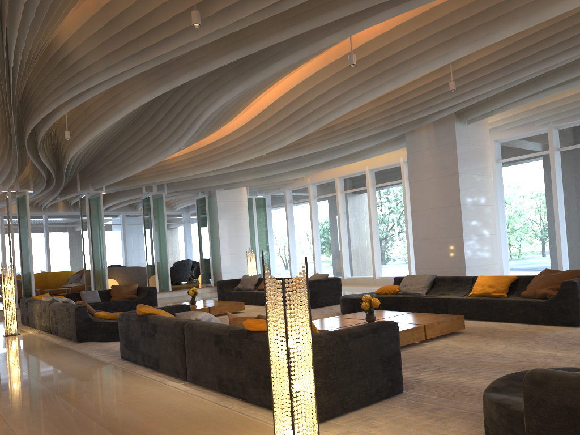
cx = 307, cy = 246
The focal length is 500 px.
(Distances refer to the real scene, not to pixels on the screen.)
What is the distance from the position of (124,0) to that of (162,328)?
3422 millimetres

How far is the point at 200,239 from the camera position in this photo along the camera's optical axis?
59.3 feet

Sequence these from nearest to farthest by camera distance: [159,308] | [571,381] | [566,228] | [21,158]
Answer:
1. [571,381]
2. [159,308]
3. [566,228]
4. [21,158]

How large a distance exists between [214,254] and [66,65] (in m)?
11.5

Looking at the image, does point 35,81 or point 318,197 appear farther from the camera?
point 318,197

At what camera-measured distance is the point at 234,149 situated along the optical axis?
12.1m

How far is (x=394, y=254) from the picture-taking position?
1479 cm

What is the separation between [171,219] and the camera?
24.4 metres

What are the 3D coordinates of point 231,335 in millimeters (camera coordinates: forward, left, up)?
(4082, 618, -724)

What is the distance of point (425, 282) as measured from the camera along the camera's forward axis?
27.5ft

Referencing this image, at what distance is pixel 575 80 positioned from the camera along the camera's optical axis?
8027 mm

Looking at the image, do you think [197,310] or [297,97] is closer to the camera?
[297,97]

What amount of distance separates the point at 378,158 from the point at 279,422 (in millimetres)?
12752

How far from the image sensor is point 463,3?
5715 mm

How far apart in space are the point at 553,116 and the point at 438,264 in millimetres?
4063

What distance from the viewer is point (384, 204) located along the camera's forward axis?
14975 mm

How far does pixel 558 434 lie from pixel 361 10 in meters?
4.63

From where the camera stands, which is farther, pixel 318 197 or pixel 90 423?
pixel 318 197

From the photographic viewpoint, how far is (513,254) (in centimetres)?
1195

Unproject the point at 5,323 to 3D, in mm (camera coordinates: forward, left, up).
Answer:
(9293, 5577, -1418)

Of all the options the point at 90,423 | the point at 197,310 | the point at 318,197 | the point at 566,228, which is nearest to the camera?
the point at 90,423

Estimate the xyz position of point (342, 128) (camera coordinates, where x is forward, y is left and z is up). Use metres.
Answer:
(10.82, -0.77, 2.55)

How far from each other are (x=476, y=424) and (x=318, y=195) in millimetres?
14414
